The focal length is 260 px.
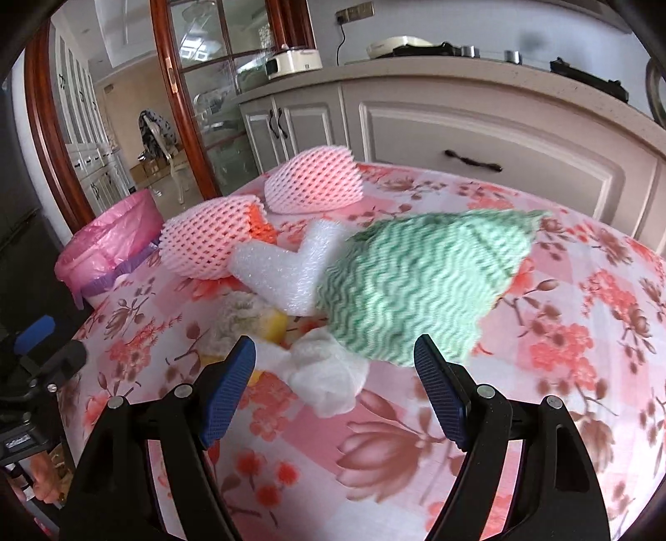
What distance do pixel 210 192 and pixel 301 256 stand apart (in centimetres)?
138.3

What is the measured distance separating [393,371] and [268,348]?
8.0 cm

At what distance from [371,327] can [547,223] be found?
286 millimetres

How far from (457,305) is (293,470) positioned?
5.22 inches

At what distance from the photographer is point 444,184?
33.3 centimetres

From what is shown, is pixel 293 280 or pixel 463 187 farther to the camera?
pixel 463 187

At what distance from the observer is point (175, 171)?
2.027m

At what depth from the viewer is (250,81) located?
1119 mm

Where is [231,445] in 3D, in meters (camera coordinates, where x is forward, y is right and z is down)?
(0.128, -0.067, 0.110)

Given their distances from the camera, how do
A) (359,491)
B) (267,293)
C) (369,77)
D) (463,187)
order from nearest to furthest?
(359,491) → (267,293) → (463,187) → (369,77)

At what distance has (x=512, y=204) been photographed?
0.905 feet

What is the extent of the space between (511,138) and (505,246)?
37.7 cm

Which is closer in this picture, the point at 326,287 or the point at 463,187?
the point at 326,287

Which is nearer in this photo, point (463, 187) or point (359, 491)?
point (359, 491)

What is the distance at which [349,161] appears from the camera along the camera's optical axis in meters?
0.274

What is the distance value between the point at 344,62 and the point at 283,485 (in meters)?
1.543

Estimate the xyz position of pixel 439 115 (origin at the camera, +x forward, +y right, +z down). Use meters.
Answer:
(0.417, 0.210, -0.322)

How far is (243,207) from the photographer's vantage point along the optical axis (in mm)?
221

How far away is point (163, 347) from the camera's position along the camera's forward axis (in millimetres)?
193

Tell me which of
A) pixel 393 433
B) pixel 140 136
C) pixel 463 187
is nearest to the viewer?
pixel 393 433

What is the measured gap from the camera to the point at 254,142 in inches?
43.63

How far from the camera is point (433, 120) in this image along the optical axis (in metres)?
0.435

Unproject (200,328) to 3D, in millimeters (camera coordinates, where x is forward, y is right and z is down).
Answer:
(205, -121, 48)
